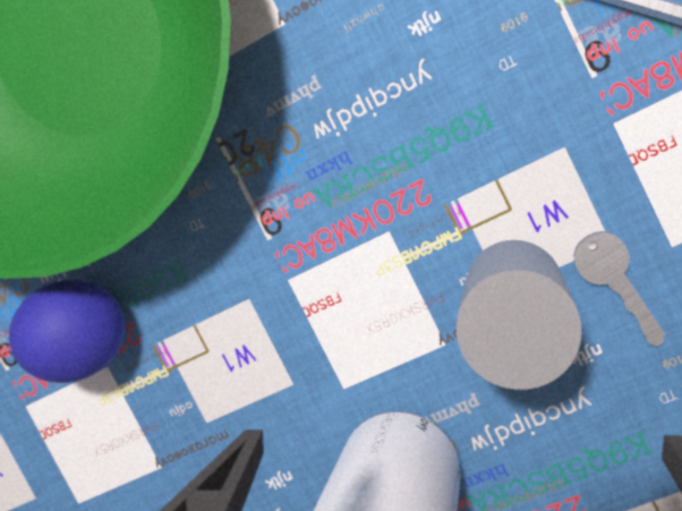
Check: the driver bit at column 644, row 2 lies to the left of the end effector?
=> No.
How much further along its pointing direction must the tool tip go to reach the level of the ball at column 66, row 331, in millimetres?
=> 106 mm.
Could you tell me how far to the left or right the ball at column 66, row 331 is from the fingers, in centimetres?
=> 15.3 cm to the left.
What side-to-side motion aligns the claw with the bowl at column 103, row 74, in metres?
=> 0.149 m to the left.
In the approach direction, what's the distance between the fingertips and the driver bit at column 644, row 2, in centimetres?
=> 12.2 cm.
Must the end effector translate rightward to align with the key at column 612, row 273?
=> Yes.
